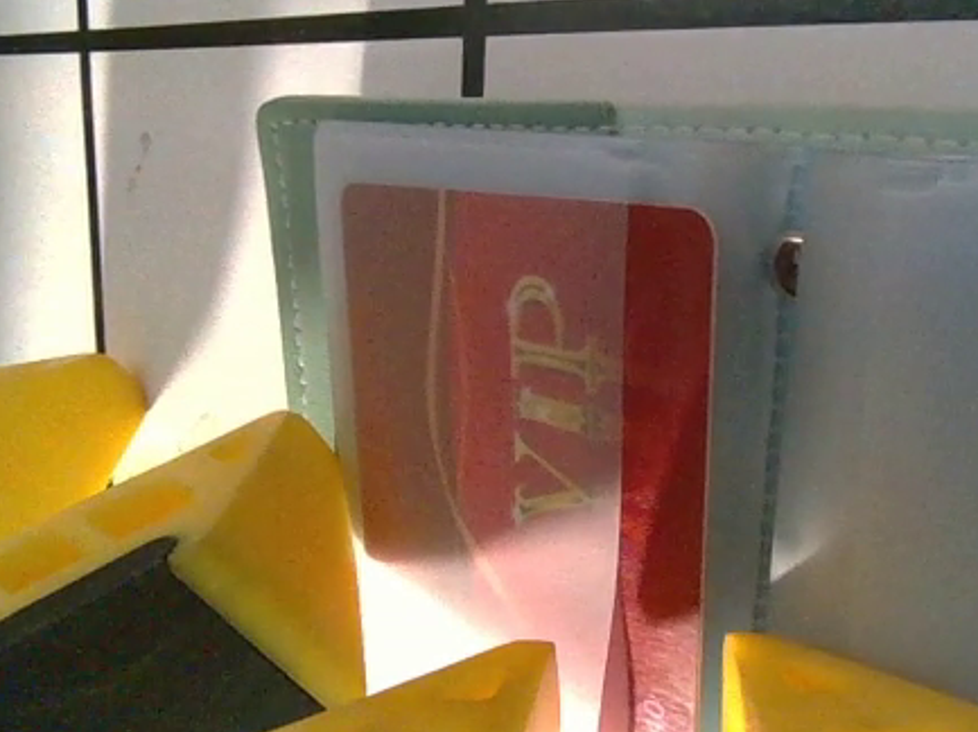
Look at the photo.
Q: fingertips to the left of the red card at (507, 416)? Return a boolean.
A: false
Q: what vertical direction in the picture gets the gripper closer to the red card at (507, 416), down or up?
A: up
